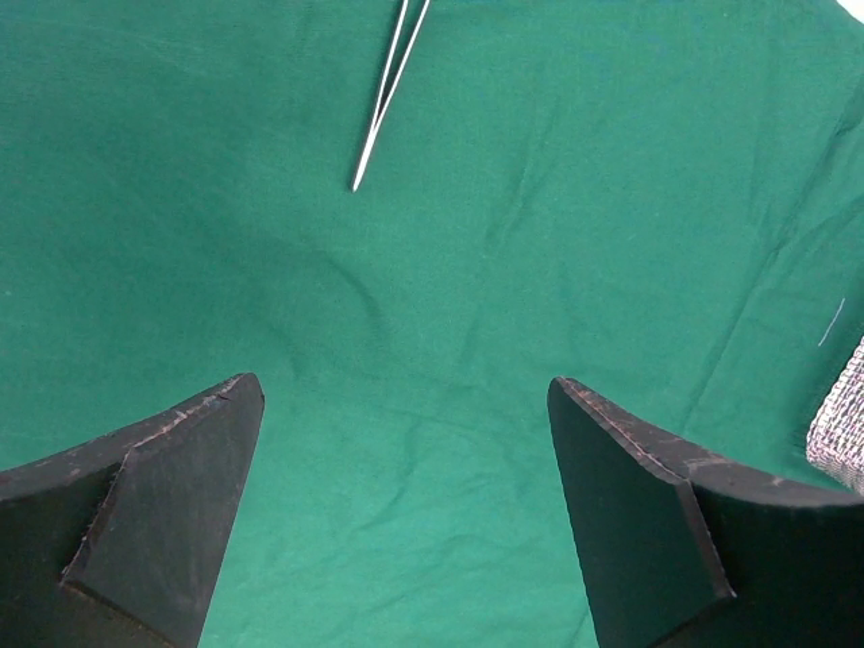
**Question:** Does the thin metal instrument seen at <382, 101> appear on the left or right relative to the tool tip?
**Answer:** Left.

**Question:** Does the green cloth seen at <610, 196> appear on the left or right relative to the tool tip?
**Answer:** Right.

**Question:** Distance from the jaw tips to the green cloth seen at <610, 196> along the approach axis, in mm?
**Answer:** Around 164 mm.

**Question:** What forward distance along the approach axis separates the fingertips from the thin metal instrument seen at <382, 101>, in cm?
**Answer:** Around 16.0 cm.

